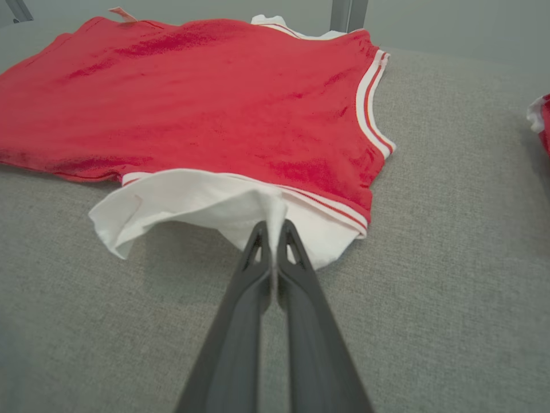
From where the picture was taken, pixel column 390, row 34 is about 60.9 centimeters away.
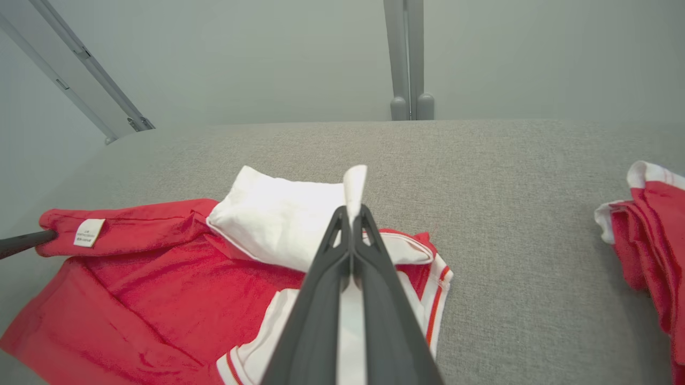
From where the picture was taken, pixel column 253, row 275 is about 23.6 centimeters away.
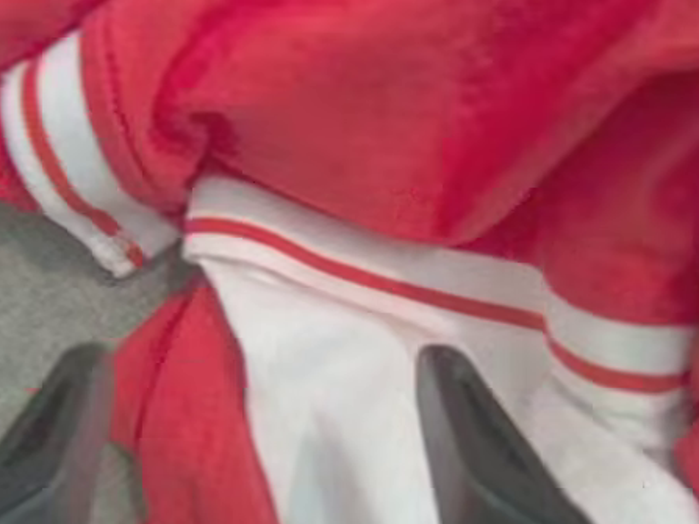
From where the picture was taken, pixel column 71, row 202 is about 13.9 centimeters away.
